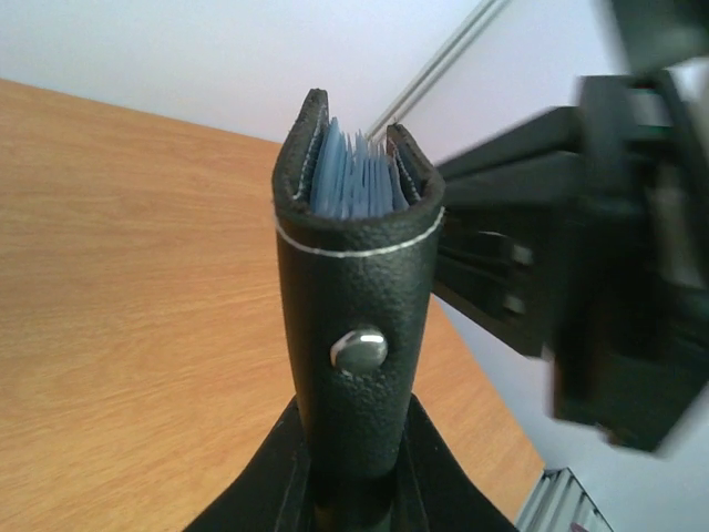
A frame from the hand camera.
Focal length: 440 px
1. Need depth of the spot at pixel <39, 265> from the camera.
The camera is separated from the spot at pixel <39, 265> by 14.5 inches.
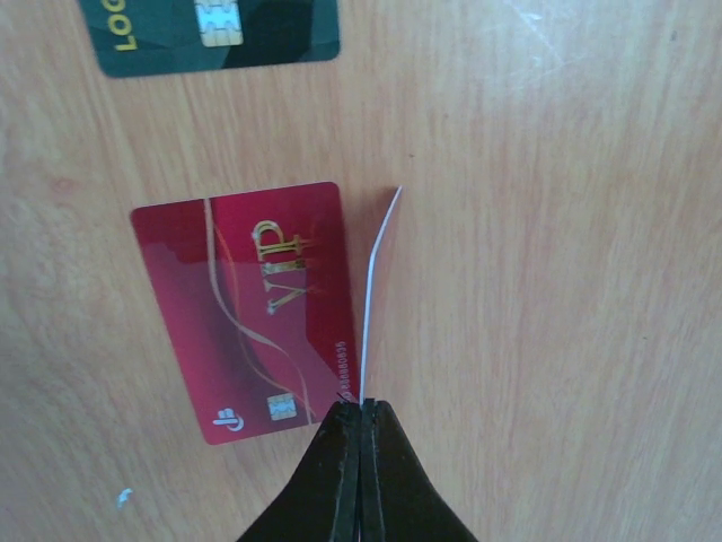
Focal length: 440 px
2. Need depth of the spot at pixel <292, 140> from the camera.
The camera is separated from the spot at pixel <292, 140> by 4.4 inches.
